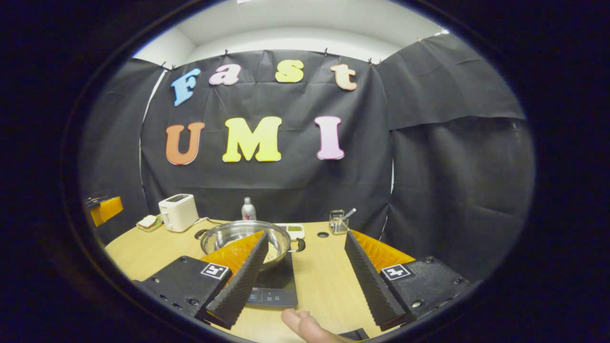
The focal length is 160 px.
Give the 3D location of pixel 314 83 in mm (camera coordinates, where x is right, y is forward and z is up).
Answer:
(62, 879, 717)

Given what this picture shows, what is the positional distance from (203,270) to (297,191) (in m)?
0.84

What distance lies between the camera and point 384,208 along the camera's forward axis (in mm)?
940

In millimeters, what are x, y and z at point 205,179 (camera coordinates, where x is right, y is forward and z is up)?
(-620, 796, -33)

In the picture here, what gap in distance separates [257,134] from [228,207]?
1.754ft

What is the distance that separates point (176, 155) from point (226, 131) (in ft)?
1.36

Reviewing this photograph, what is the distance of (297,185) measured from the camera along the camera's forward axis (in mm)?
897

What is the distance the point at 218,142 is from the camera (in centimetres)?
80.6

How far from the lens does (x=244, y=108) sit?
82.6 centimetres

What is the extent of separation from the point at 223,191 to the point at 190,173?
270 mm

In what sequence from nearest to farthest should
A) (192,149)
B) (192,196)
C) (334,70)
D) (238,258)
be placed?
(238,258) → (192,196) → (192,149) → (334,70)

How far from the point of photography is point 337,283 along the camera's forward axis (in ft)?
1.03

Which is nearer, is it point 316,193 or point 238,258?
point 238,258

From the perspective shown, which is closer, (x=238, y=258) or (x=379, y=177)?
(x=238, y=258)

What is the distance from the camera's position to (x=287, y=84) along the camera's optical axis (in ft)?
2.80

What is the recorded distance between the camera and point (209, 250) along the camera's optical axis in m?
0.30

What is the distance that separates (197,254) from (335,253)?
1.710 ft

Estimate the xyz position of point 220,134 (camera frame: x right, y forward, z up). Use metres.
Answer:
(-0.522, 0.808, 0.280)

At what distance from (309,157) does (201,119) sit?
777mm

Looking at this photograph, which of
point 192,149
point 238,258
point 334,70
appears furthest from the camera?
point 334,70

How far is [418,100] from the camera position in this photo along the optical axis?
0.59m

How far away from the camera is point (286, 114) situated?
0.87 m

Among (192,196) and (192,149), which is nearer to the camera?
(192,196)
